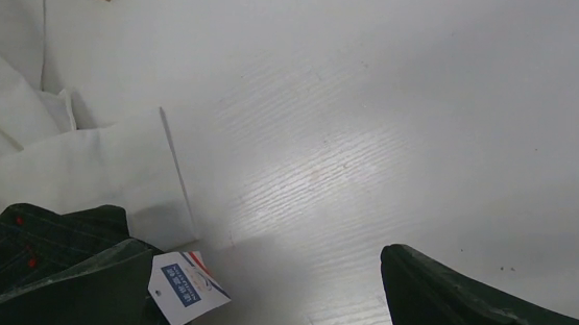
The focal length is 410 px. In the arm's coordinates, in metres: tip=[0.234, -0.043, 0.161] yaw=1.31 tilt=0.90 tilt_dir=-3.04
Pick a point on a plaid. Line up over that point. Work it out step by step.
Plaid: at (31, 245)
Where the gripper would land: (357, 214)
Gap right in the picture: about -0.174 m
Gap up in the picture: about -0.018 m
Picture right, in the arm's axes = (cos(yaw), sin(yaw)) = (cos(1.31), sin(1.31)) = (0.258, 0.966)
Picture up, in the arm's axes = (-sin(yaw), cos(yaw)) = (-0.966, 0.258)
Move = gap right * picture right + gap up * picture up = -0.174 * (0.258, 0.966) + (-0.018) * (-0.966, 0.258) = (-0.028, -0.173) m
Goal = tip + move = (0.234, -0.043) + (-0.028, -0.173) = (0.206, -0.216) m
Distance to move = sqrt((-0.028)^2 + (-0.173)^2) = 0.175 m
Lined up before moving (within 0.02 m)? 0.175 >= 0.02, so no
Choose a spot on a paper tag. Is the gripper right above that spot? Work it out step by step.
Paper tag: at (185, 292)
Where the gripper would land: (357, 214)
Gap right in the picture: about -0.088 m
Gap up in the picture: about -0.046 m
Picture right, in the arm's axes = (cos(yaw), sin(yaw)) = (cos(1.31), sin(1.31)) = (0.258, 0.966)
Picture up, in the arm's axes = (-sin(yaw), cos(yaw)) = (-0.966, 0.258)
Move = gap right * picture right + gap up * picture up = -0.088 * (0.258, 0.966) + (-0.046) * (-0.966, 0.258) = (0.022, -0.097) m
Goal = tip + move = (0.234, -0.043) + (0.022, -0.097) = (0.256, -0.140) m
Distance to move = sqrt(0.022^2 + (-0.097)^2) = 0.099 m
Lined up (within 0.02 m)? 0.099 >= 0.02, so no
